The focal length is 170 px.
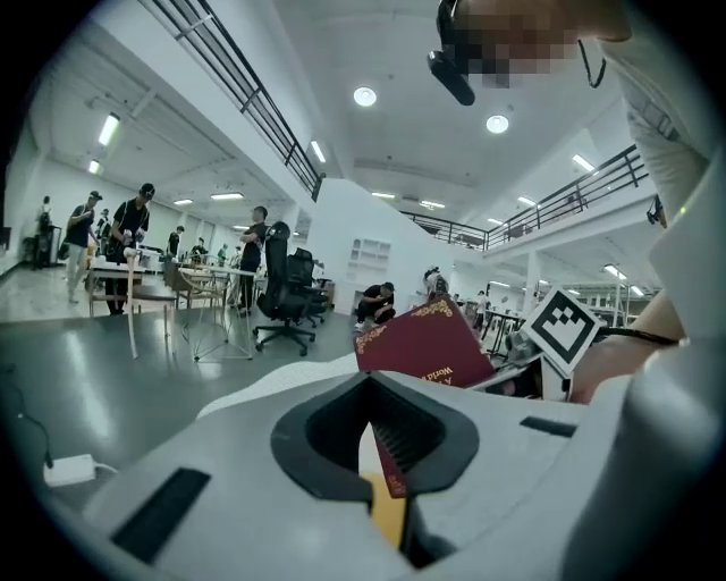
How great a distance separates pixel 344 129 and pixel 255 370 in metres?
7.132

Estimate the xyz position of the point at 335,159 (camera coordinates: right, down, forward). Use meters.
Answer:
(-1.041, -4.658, 5.225)

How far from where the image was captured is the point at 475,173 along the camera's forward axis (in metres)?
5.053

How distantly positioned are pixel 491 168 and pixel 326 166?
260.83 inches

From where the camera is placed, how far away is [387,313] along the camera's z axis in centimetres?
312.0

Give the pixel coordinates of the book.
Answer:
(425, 346)

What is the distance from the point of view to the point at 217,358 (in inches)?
44.80

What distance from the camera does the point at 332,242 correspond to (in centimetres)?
441.1

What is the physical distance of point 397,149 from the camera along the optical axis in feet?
17.081

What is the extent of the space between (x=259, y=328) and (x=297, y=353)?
513 millimetres

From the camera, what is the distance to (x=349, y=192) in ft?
14.674

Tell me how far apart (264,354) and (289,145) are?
4198 mm

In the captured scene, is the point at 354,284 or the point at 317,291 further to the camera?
the point at 354,284

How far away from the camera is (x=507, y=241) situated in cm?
468.1

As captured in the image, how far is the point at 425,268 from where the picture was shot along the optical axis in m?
4.256

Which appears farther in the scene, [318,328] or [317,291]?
[318,328]

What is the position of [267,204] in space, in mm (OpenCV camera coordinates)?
(-2767, -2426, 4223)

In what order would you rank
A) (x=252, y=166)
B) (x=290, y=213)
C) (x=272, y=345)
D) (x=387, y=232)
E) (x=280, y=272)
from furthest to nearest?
1. (x=387, y=232)
2. (x=290, y=213)
3. (x=252, y=166)
4. (x=272, y=345)
5. (x=280, y=272)
